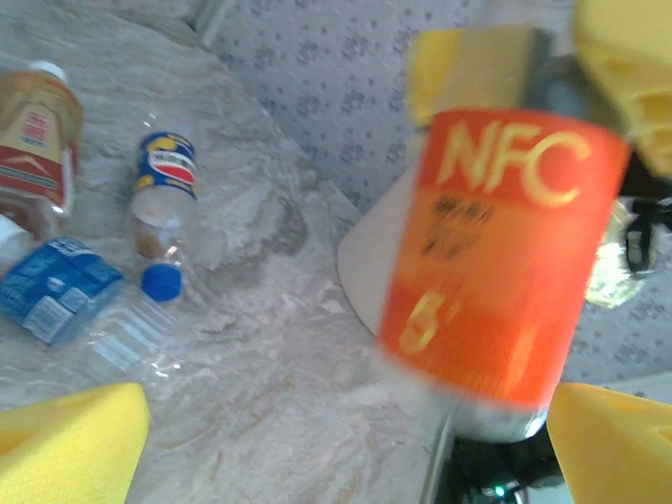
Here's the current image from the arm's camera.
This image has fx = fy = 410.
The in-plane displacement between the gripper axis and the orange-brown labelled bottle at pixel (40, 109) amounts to 238 mm to the left and 35 mm up.
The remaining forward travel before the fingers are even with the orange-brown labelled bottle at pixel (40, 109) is 262 mm.
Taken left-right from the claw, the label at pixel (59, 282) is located 180 mm to the left.
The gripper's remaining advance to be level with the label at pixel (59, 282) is 152 mm.
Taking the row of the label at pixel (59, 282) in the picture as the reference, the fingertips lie below it.
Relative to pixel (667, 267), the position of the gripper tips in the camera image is lower.
